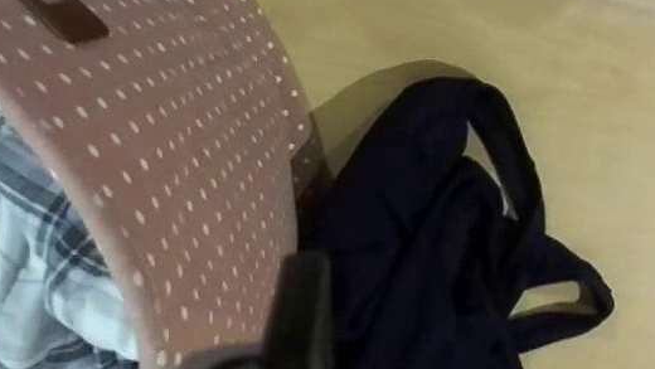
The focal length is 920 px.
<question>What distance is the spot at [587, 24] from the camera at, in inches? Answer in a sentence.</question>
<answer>In this image, the depth of the spot at [587, 24] is roughly 27.3 inches.</answer>
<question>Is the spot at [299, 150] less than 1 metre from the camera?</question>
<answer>yes</answer>
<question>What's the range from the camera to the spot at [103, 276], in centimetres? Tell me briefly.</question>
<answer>The depth of the spot at [103, 276] is 41.3 centimetres.</answer>
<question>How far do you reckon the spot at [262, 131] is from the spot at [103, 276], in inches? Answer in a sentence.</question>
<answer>The direct distance between the spot at [262, 131] and the spot at [103, 276] works out to 6.5 inches.</answer>
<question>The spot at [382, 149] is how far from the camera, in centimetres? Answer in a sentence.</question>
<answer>The range from the camera to the spot at [382, 149] is 66.3 centimetres.</answer>
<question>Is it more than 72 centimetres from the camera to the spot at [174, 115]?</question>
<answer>no</answer>
